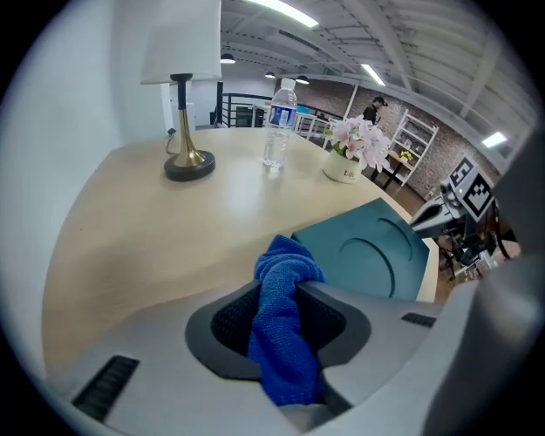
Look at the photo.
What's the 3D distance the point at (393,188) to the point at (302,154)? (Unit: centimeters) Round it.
distance from the point at (393,188) to the point at (302,154) is roughly 356 cm

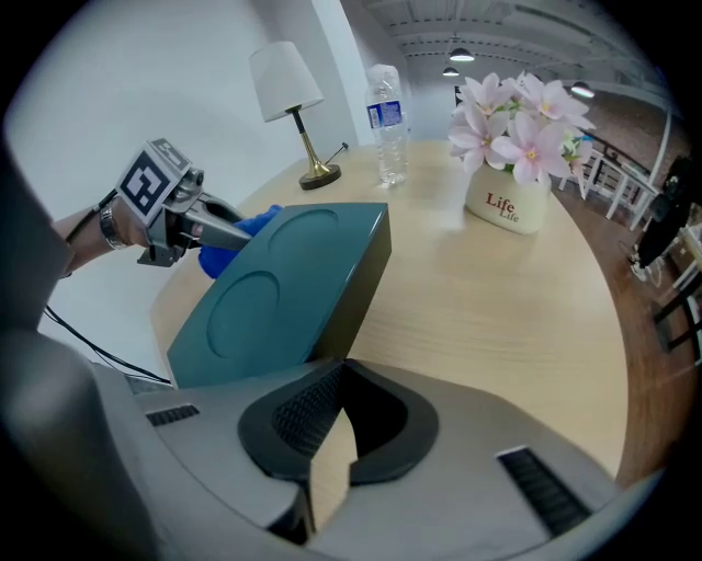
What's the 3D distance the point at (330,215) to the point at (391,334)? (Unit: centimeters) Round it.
distance from the point at (330,215) to the point at (391,334) is roughly 14 cm

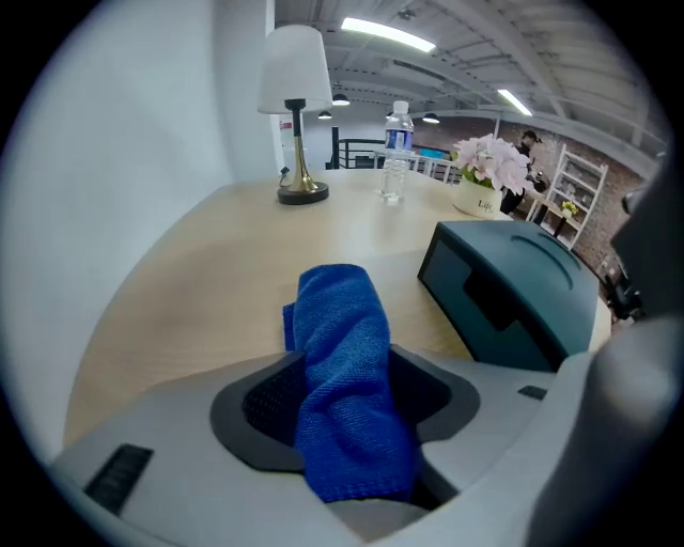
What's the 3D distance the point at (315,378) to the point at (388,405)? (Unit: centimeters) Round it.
distance from the point at (315,378) to the point at (388,405) is roughly 4 cm

